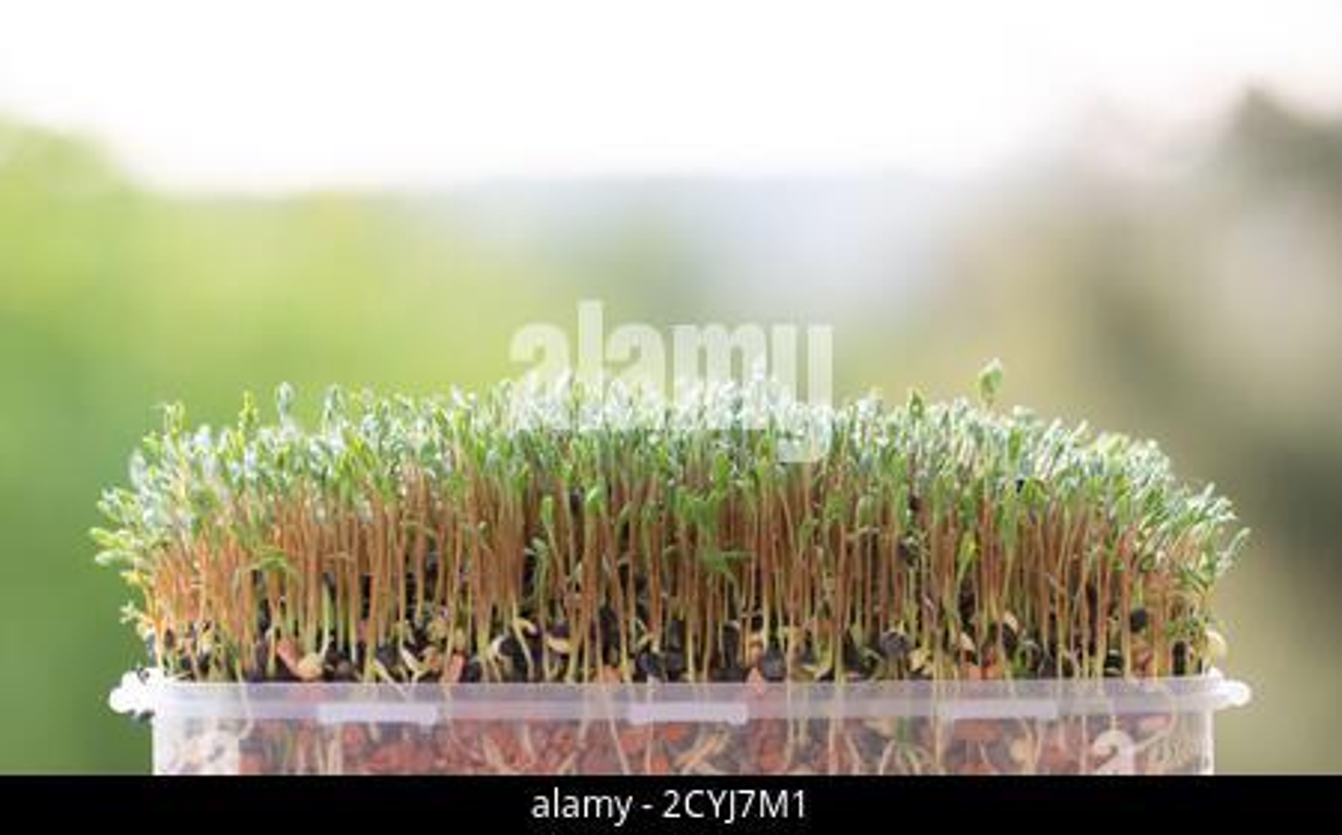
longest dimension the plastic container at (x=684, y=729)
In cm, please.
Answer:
About 17.4 cm.
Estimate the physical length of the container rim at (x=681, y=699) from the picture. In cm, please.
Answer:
About 17.6 cm.
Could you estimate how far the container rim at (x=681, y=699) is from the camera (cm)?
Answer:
Approximately 40.9 cm.
